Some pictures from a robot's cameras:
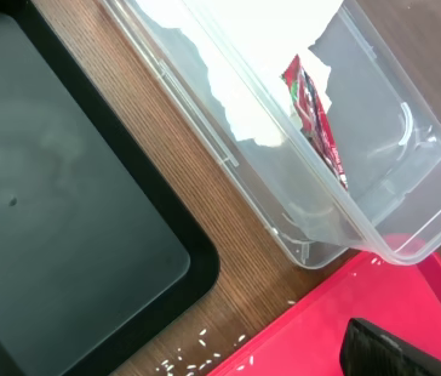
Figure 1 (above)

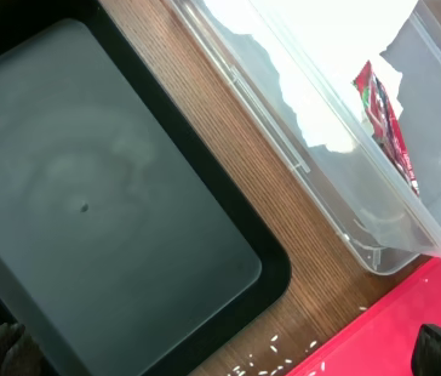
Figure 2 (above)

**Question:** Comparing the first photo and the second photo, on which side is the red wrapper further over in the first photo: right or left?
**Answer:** left

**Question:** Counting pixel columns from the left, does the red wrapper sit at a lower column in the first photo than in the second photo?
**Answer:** yes

